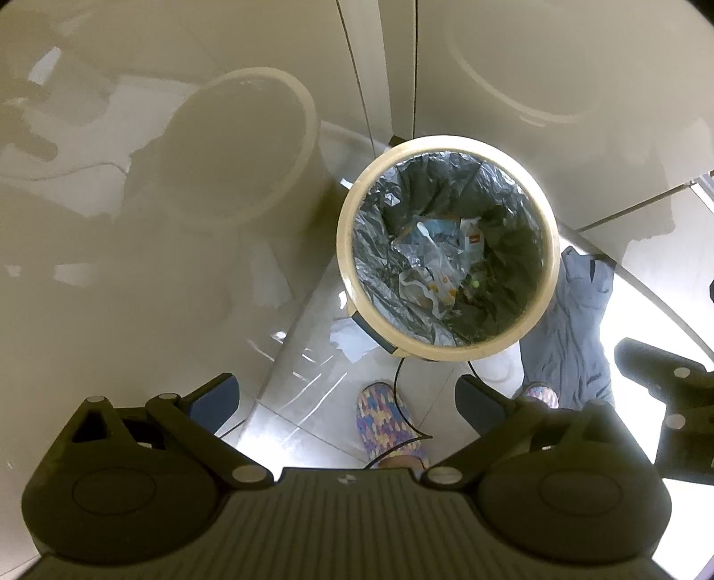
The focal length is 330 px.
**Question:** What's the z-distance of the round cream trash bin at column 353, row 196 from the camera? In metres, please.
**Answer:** The camera is 0.425 metres from the round cream trash bin at column 353, row 196.

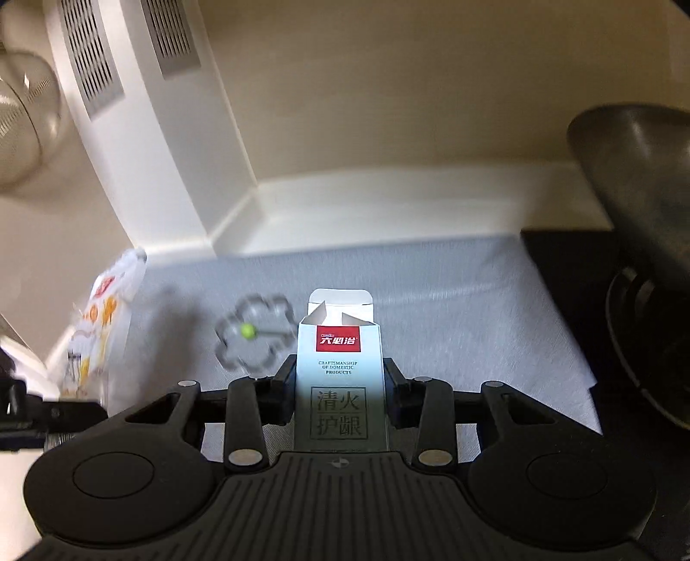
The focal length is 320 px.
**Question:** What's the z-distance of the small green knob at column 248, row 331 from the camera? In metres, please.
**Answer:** The camera is 0.287 metres from the small green knob at column 248, row 331.

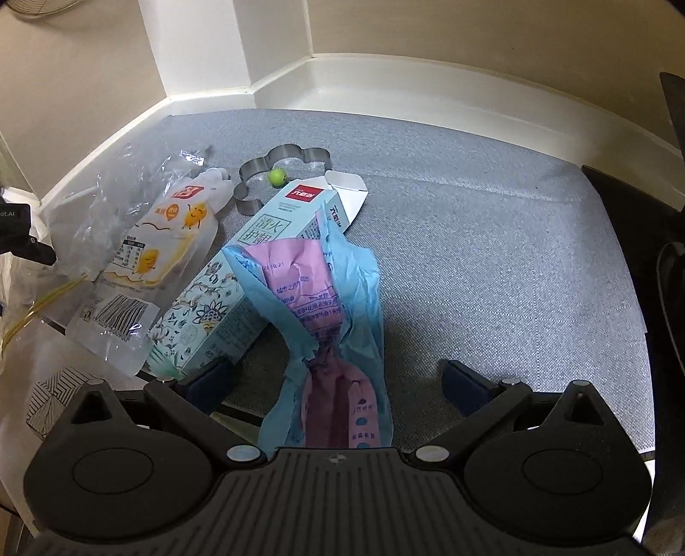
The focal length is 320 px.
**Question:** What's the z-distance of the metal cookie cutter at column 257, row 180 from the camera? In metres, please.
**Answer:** The camera is 0.247 metres from the metal cookie cutter at column 257, row 180.

